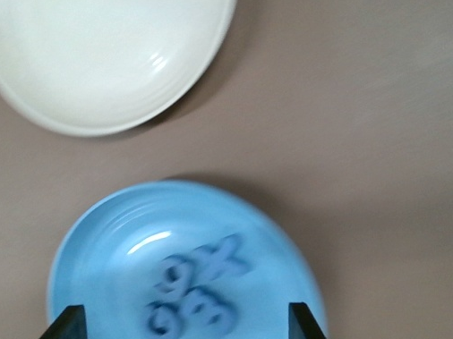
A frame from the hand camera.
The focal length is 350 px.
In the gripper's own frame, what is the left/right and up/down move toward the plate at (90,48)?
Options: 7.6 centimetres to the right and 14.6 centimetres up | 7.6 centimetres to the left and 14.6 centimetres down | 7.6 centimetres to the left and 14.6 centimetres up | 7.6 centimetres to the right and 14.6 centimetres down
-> 7.6 centimetres to the left and 14.6 centimetres up
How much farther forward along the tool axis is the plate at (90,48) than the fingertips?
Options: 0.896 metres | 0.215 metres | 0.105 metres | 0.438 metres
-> 0.105 metres
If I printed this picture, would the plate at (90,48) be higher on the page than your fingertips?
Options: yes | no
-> yes
